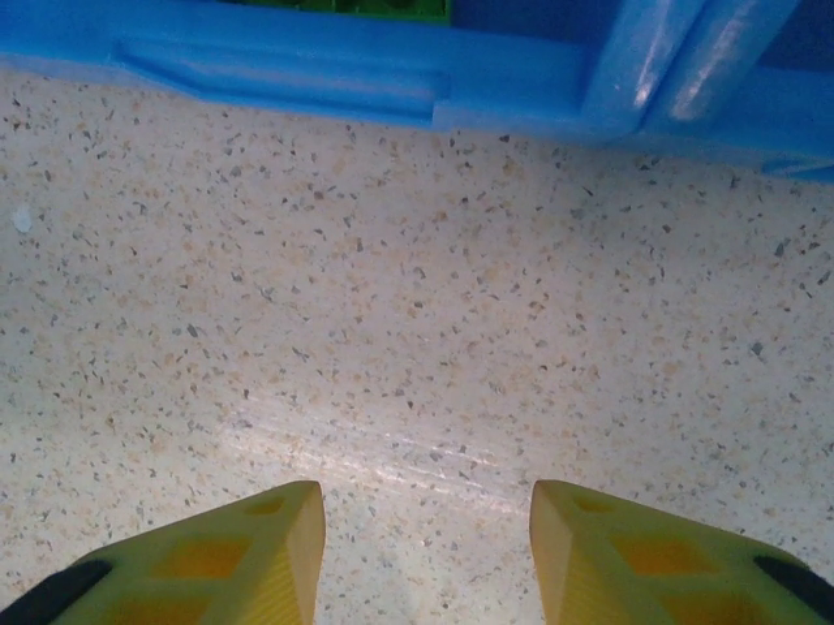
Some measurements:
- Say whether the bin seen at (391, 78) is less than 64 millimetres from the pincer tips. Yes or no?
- No
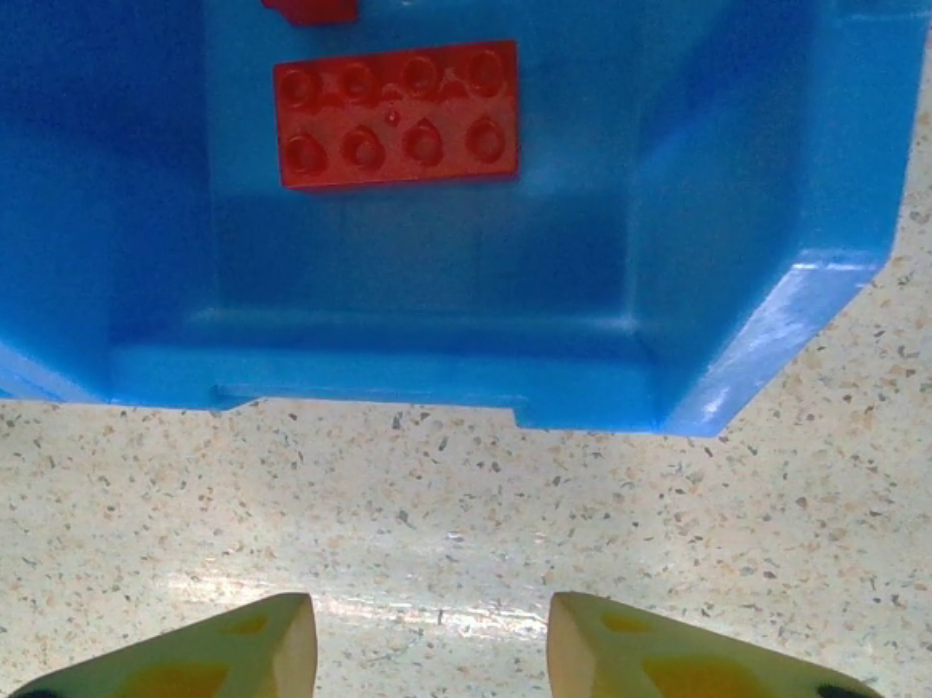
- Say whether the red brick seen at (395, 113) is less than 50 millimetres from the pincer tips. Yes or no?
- No
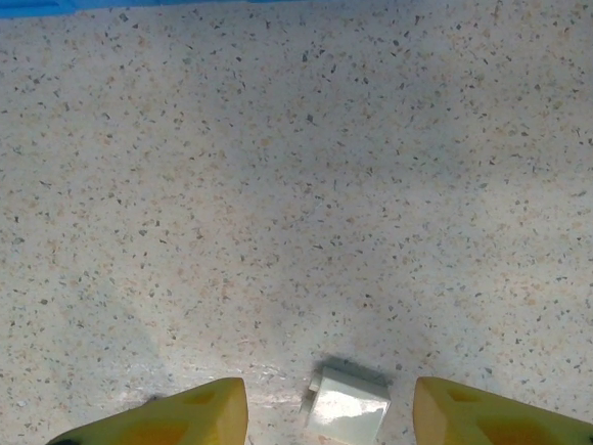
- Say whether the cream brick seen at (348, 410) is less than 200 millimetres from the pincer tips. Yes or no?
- Yes
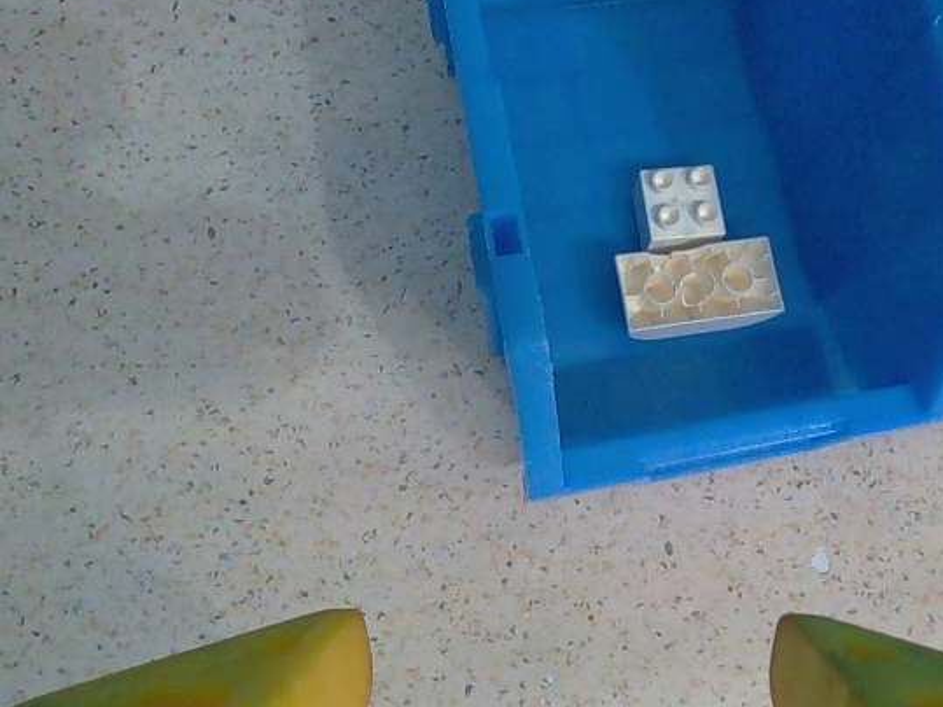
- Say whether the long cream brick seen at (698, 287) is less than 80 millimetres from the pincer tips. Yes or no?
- No
